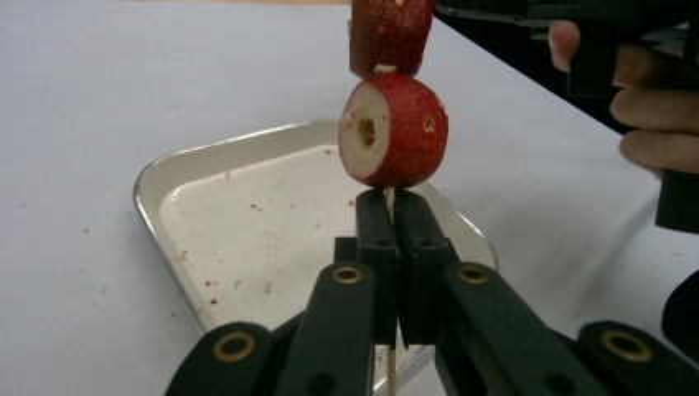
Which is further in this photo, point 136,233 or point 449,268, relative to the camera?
point 136,233

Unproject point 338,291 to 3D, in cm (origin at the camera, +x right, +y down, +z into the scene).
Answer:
(-0.2, 1.7, 6.5)

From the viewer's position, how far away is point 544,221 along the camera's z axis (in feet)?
0.85

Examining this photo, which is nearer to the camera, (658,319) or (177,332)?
(177,332)

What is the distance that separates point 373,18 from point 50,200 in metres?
0.18

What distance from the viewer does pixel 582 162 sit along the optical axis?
340 millimetres

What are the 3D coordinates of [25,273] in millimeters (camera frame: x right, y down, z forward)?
(-133, 31, 146)

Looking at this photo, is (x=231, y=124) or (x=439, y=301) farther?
(x=231, y=124)

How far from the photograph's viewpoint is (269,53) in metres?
0.33

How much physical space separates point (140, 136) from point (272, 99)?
10.1cm

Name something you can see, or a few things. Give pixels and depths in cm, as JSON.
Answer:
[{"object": "tray", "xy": [208, 157], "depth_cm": 20.0}]

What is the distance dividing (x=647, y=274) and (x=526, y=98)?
246mm

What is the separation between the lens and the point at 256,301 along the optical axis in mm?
159

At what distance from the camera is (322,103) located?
0.970 ft

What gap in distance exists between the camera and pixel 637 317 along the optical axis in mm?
215

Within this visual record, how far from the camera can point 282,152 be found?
23.1 cm

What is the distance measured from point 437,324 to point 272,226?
13.1 cm

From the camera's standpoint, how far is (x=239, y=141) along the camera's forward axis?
209 mm
